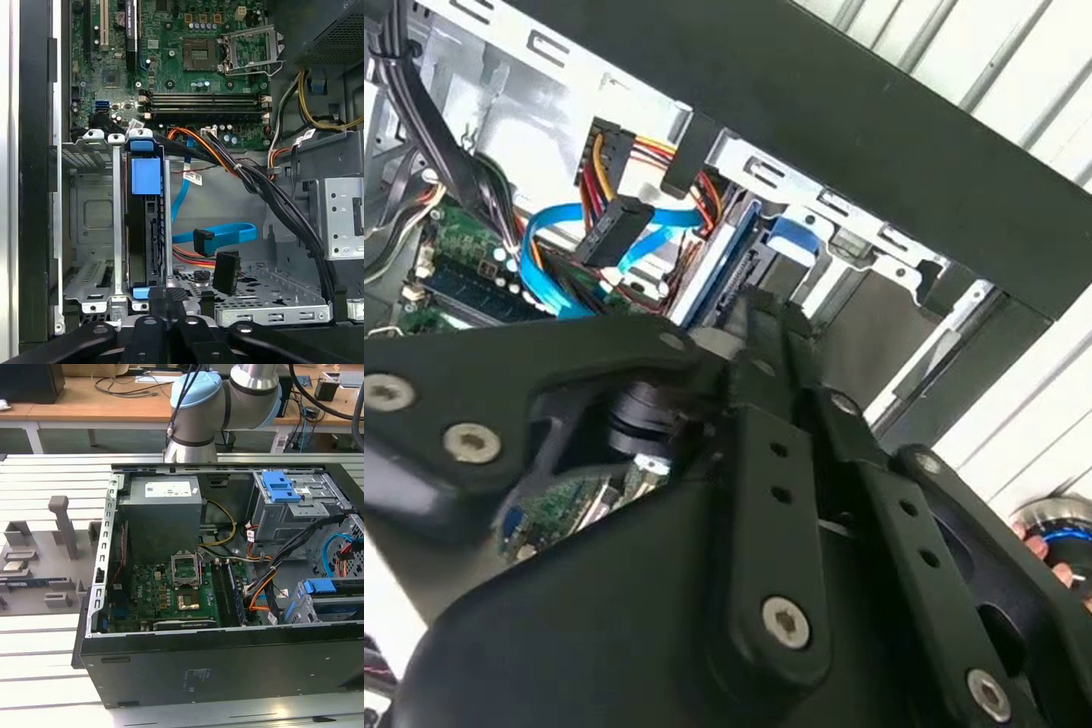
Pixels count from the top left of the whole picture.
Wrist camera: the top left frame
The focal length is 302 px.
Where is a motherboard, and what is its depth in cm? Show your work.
Location: (208, 68)
Endpoints: (72, 73), (268, 74)
Size in pixels = sqrt((268 - 72)^2 + (74 - 73)^2) = 196 px
Physical size: about 24.1 cm
Distance from the camera = focal length * physical size / size in pixels = 302 * 24.1 / 196 = 37.1 cm
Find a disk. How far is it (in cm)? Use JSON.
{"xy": [147, 236], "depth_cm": 22.1}
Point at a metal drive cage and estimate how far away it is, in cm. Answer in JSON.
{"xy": [87, 227], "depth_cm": 36.5}
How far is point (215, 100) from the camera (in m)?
0.361
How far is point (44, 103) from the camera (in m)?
0.200
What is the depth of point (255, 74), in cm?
36.6
